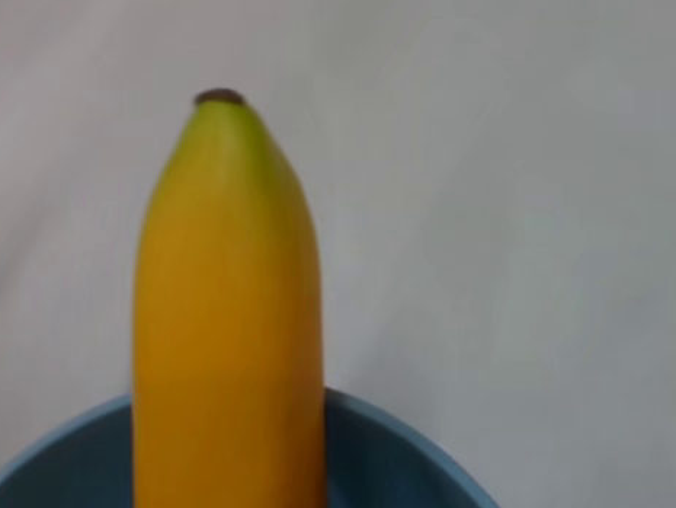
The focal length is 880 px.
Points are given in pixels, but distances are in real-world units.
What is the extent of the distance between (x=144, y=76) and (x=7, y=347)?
0.112 m

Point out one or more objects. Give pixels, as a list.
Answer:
- banana (227, 371)

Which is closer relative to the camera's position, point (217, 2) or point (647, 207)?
point (647, 207)

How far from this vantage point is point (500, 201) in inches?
10.87

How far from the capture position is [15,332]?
0.303 metres

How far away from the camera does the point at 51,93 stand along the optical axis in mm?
345

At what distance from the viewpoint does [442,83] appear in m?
0.300

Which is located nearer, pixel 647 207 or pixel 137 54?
pixel 647 207

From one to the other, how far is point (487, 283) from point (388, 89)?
81 millimetres

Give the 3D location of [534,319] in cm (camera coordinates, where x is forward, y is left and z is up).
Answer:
(25.8, -5.8, -1.9)

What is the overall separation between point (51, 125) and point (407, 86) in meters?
0.137

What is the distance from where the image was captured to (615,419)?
241 millimetres

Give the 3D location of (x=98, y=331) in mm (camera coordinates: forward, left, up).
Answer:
(292, 79, -25)

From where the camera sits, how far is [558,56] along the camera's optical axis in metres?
0.294

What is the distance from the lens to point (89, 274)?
0.304 m

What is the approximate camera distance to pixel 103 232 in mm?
309
